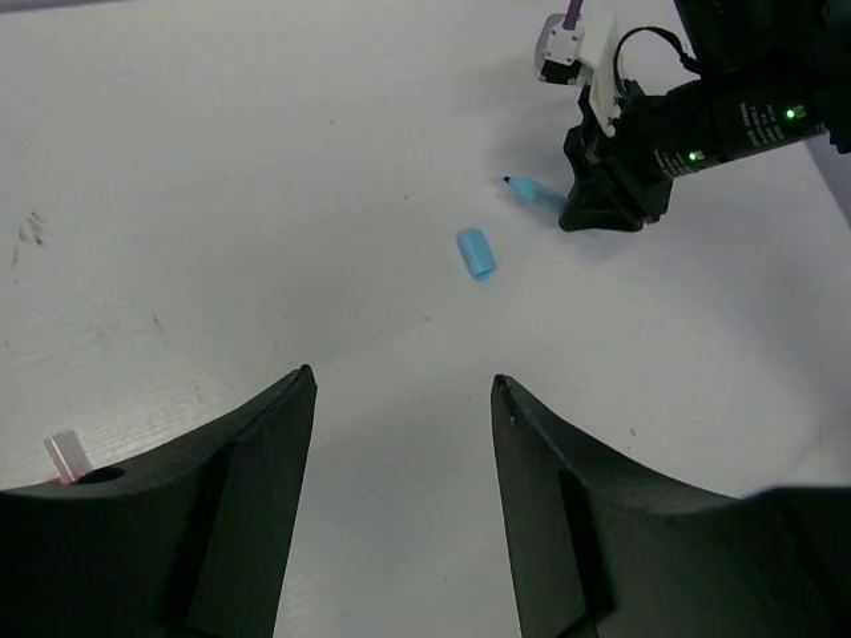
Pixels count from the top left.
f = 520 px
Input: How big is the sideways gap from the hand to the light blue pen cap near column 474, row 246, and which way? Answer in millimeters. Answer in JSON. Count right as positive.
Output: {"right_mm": 47}
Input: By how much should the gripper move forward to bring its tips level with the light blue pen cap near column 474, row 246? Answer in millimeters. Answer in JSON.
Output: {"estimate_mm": 265}
